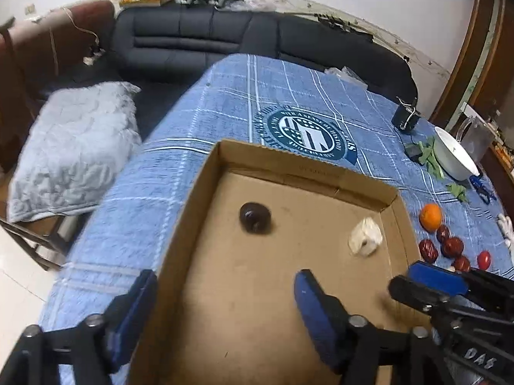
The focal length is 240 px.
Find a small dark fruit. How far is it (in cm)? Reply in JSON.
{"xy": [255, 217], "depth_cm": 17.8}
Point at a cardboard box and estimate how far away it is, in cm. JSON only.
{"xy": [227, 366], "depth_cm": 12.5}
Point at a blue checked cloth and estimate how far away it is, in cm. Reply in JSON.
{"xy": [125, 237], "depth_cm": 16.7}
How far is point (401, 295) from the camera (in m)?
0.118
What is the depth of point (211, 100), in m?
0.307
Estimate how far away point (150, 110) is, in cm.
84.9
